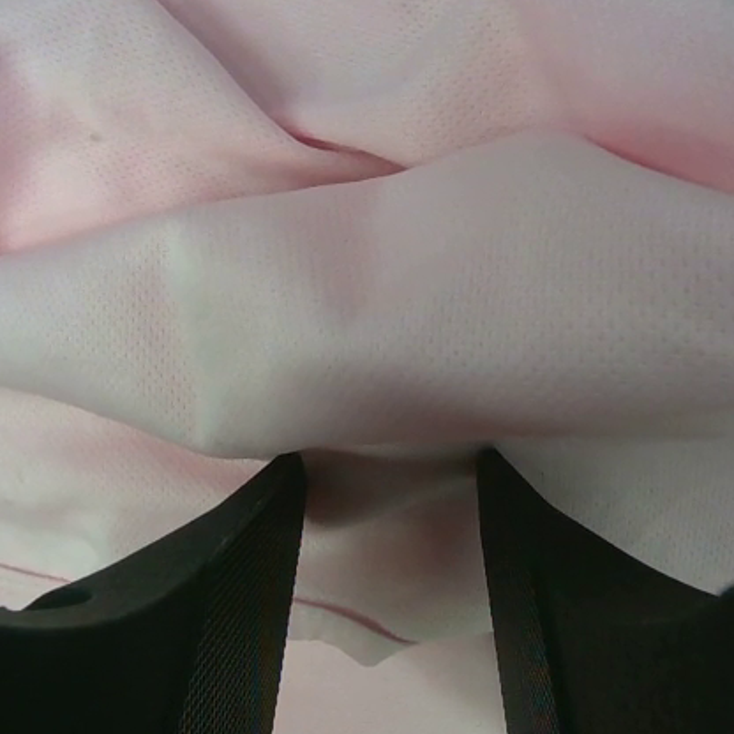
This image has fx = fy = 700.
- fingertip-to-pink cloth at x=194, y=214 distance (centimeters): 6.4
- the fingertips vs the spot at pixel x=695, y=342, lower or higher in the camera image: lower
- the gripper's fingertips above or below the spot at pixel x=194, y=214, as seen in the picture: below
